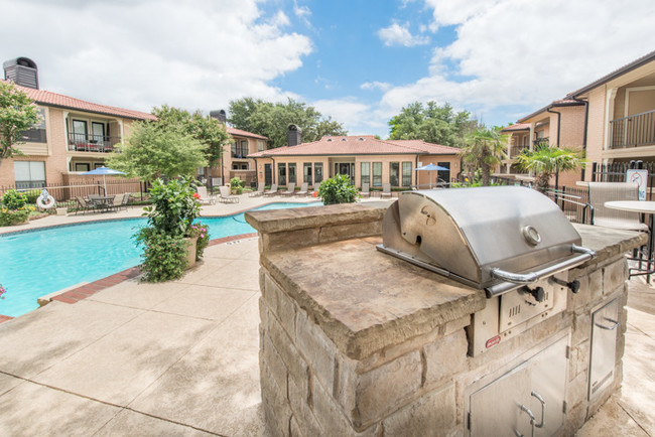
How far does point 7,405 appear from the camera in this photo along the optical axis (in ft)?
8.29

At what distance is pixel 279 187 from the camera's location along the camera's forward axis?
27031 mm

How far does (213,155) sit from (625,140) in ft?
85.4

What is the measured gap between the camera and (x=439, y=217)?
141cm

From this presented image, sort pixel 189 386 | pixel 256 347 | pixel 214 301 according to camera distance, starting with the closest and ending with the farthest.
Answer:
pixel 189 386, pixel 256 347, pixel 214 301

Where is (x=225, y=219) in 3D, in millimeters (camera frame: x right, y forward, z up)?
(-4924, 15695, -24)

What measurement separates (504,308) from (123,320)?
4257 mm

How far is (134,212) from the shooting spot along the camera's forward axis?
16.3 m

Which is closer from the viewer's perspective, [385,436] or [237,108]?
[385,436]

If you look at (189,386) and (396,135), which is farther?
(396,135)

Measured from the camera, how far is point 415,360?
1182mm

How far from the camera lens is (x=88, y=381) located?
281 cm

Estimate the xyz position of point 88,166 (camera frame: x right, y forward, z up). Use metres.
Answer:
(-17.77, 24.20, 3.85)

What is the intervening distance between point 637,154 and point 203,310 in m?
14.2

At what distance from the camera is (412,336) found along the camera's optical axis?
3.57 feet

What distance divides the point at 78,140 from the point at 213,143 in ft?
30.1

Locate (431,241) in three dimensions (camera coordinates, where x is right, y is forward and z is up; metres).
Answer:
(0.47, 1.48, -0.10)

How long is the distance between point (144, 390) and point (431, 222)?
2710 mm

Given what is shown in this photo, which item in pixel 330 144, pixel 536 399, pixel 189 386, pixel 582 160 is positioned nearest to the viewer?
pixel 536 399

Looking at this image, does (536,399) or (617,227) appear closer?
(536,399)

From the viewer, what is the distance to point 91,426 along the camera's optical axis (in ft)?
7.52

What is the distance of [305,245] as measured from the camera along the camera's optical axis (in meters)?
2.13

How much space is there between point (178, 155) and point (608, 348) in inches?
892
